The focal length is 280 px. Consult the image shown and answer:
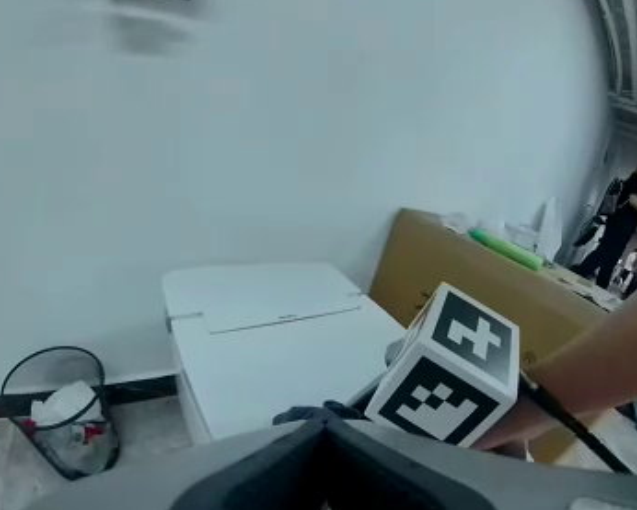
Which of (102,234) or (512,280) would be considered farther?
(512,280)

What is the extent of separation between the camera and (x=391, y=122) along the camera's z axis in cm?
75.6

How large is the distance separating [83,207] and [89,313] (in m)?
0.256

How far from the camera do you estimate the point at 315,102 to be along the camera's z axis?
0.627 meters

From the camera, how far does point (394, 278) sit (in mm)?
930

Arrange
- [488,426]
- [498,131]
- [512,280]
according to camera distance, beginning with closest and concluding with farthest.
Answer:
1. [488,426]
2. [512,280]
3. [498,131]

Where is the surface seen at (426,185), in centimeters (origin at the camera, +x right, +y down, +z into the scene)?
(37.7, -25.2, 93.9)

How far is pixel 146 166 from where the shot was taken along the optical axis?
1.661 ft

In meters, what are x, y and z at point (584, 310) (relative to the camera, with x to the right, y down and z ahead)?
(0.574, 0.105, 0.451)

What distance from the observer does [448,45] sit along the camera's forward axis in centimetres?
72.4

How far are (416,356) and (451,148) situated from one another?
1.003 meters

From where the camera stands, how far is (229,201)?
629 millimetres

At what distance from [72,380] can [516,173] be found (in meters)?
1.967

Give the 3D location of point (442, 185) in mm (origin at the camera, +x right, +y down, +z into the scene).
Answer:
(464, -270, 988)

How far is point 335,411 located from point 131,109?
60.5cm

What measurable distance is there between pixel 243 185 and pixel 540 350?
0.796 metres

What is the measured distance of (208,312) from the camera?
407 millimetres

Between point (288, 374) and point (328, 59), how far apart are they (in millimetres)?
670

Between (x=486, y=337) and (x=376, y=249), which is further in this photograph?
(x=376, y=249)

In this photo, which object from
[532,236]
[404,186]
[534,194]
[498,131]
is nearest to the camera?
[404,186]

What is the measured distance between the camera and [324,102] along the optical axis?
63.7 centimetres

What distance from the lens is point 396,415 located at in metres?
0.142

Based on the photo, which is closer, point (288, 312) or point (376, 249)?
point (288, 312)
